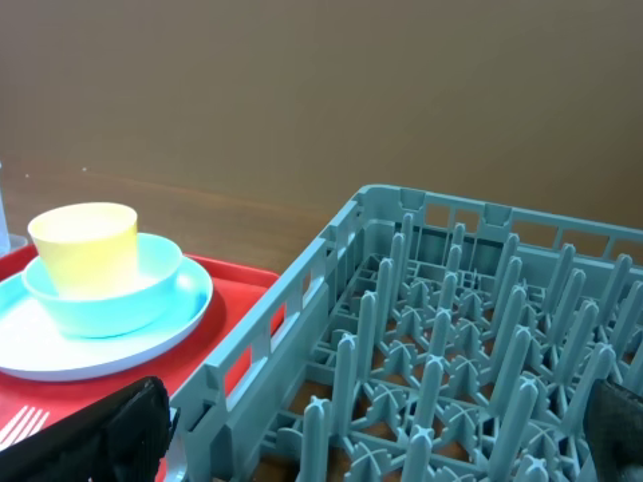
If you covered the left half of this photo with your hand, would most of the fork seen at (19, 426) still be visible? no
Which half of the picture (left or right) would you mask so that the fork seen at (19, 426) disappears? left
